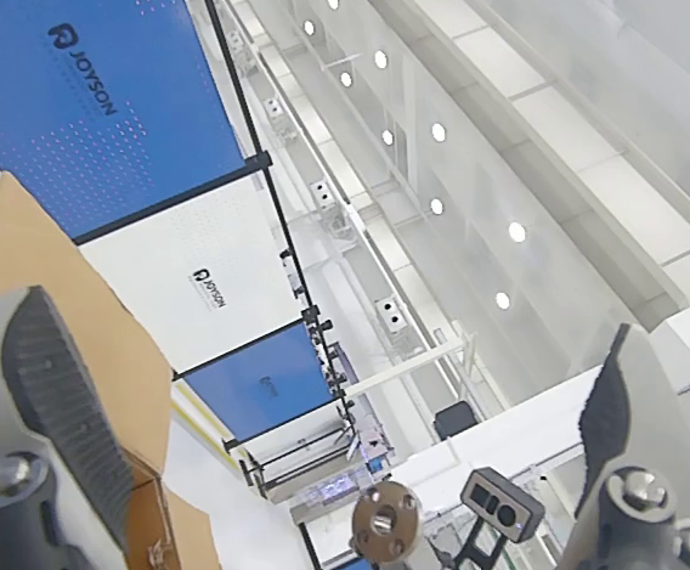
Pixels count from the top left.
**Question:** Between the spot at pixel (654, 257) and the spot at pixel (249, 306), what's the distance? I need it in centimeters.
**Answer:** 612.2 cm

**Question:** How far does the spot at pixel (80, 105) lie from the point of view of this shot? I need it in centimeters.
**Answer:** 225.3 cm

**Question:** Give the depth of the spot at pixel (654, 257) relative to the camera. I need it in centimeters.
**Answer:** 758.2 cm

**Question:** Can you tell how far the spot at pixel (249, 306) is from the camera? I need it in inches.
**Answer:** 141.6 in

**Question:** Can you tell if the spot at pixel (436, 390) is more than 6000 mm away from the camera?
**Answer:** Yes

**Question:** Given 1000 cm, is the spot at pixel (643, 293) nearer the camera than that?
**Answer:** Yes

